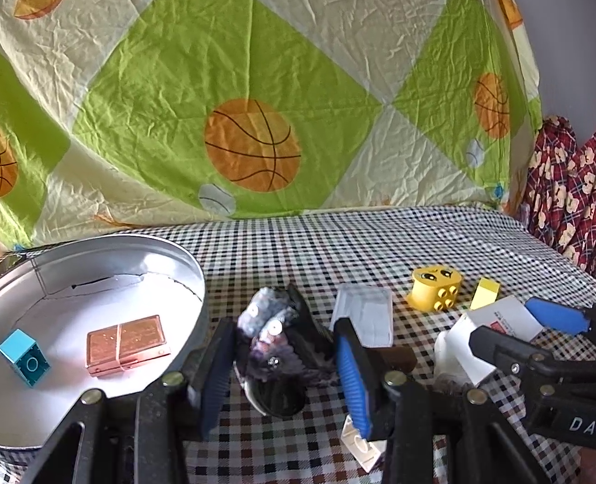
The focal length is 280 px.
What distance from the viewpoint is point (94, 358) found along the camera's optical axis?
0.16 meters

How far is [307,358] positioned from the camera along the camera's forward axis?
10.3cm

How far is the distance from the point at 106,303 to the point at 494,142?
2.574ft

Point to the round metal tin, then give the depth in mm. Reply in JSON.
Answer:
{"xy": [201, 280], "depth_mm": 198}

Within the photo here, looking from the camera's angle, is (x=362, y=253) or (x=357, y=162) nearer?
(x=362, y=253)

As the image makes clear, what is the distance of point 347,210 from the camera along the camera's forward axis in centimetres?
53.5

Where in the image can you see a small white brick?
[362,444]

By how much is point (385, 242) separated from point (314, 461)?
1.110 feet

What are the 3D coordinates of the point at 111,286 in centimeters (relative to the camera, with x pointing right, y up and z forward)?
(-21.5, -5.0, 27.1)

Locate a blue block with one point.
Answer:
(24, 357)

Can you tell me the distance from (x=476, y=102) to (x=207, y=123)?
561 mm

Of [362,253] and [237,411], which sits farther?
[362,253]

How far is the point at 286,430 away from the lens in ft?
0.49

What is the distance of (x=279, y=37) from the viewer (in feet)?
1.17

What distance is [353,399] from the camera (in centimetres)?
8.0

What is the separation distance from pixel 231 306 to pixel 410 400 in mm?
229

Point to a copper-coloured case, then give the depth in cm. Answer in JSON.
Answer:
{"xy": [127, 345], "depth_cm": 18.1}

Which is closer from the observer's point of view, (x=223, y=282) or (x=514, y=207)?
(x=223, y=282)

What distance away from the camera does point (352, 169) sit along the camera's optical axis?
19.47 inches

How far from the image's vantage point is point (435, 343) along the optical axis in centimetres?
20.5

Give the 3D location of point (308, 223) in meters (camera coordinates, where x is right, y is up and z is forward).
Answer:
(0.019, 0.033, 0.488)
